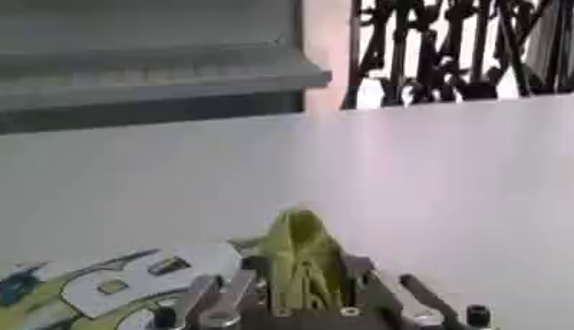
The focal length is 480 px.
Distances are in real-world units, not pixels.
As the crow flies, the point at x=104, y=149 to the point at x=478, y=63 is 111.3 centimeters.
As the crow flies, the point at x=12, y=280 to the point at x=81, y=164 is 18.5 centimeters.
As the crow flies, the point at x=2, y=250 to the point at x=223, y=45 is 110.9 centimeters.
The depth of the point at x=478, y=63 is 130.2 centimeters.
Measured from the camera, the closer of the point at x=104, y=149 and the point at x=12, y=280 is the point at x=12, y=280.
The range from the camera to the point at x=223, y=45 is 135.5 centimeters.
